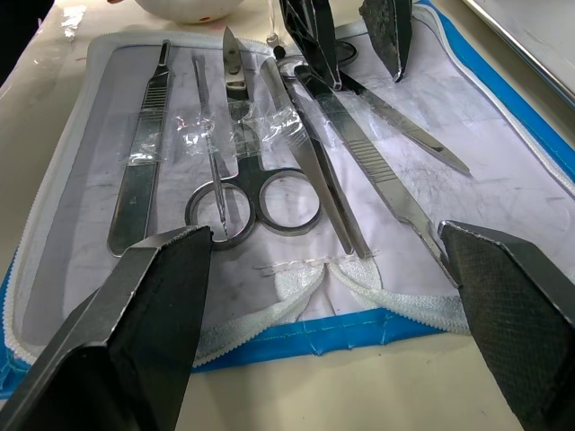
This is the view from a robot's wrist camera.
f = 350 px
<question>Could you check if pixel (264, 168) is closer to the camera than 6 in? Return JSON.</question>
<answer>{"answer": true}</answer>
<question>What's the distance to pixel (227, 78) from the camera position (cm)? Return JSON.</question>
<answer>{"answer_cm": 15.0}</answer>
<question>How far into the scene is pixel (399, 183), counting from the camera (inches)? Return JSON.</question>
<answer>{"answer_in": 4.3}</answer>
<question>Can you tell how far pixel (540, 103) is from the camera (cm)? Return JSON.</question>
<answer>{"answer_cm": 12.5}</answer>
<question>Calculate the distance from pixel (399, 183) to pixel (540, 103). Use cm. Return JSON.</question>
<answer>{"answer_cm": 6.6}</answer>
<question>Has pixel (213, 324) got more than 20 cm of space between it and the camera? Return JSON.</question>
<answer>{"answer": false}</answer>
